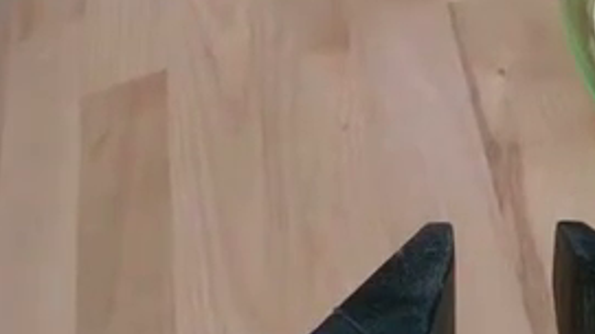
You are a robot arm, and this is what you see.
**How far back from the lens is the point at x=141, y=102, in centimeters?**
36.0 centimeters.

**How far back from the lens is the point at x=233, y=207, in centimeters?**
31.3 centimeters.

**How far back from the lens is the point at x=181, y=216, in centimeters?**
32.3 centimeters.

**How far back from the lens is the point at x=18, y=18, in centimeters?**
42.2 centimeters.

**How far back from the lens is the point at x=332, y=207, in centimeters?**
29.2 centimeters.

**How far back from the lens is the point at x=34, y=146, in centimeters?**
37.8 centimeters.

